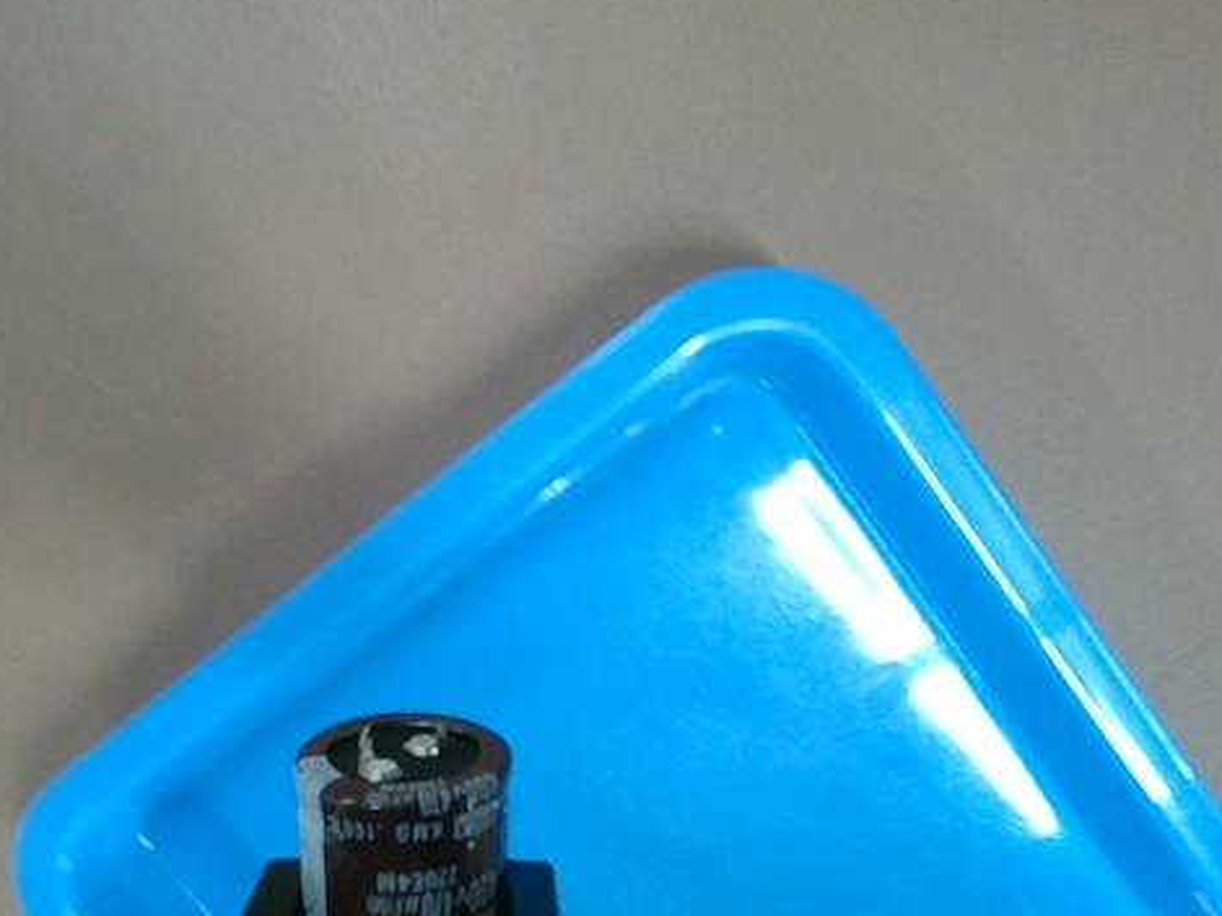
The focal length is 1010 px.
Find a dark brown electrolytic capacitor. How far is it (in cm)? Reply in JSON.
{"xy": [411, 826], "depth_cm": 12.8}
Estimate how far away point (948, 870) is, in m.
0.28
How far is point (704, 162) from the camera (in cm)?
24.0
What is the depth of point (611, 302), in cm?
24.9
